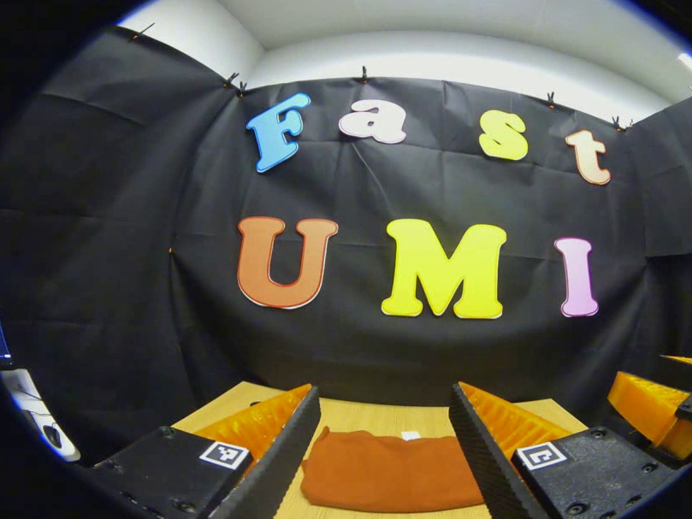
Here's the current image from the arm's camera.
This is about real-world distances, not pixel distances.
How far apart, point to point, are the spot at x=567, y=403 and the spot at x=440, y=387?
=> ~53.5 cm
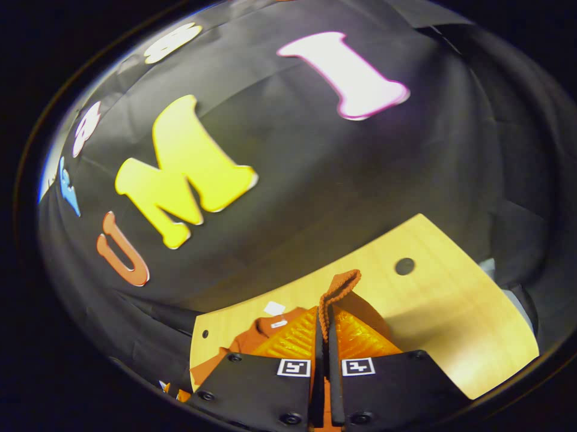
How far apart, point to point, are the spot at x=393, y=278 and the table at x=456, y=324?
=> ~20.8 cm
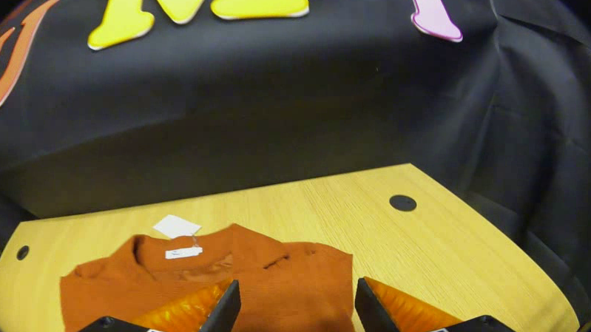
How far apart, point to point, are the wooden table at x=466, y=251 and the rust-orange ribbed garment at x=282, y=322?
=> ~30.2 cm
